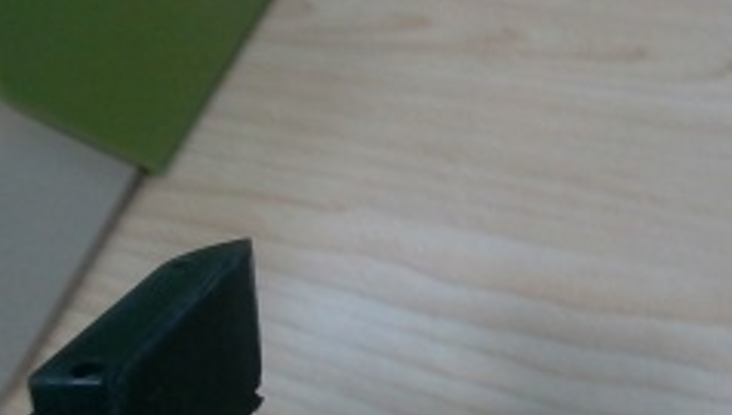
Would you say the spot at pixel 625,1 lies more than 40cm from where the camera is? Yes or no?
no
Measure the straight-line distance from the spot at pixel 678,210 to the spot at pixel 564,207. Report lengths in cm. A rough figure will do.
4cm
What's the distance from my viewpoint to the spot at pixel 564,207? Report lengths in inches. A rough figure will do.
8in
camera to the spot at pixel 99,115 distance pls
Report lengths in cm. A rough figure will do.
20cm
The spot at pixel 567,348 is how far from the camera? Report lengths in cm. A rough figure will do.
18cm
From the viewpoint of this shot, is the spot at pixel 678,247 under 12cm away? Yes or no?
no
